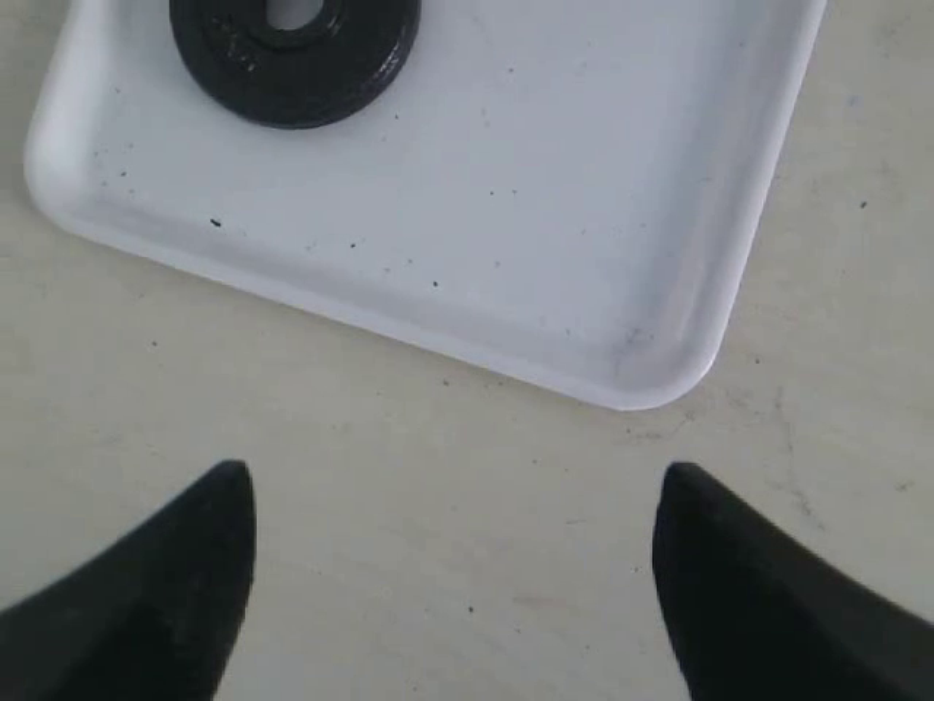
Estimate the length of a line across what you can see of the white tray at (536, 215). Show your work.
Real size ≈ 26.5 cm
Opposite edges: (38, 204), (762, 204)
Size in the image = 762 - 38 = 724 px
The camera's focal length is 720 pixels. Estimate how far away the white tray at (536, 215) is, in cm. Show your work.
Depth = focal length × real size / size in the image = 720 × 26.5 / 724 = 26.4 cm
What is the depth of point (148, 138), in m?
0.280
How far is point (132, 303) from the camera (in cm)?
27.7
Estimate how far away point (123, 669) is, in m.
0.075
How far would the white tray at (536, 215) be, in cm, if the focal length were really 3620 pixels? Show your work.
Depth = focal length × real size / size in the image = 3620 × 26.5 / 724 = 132.5 cm
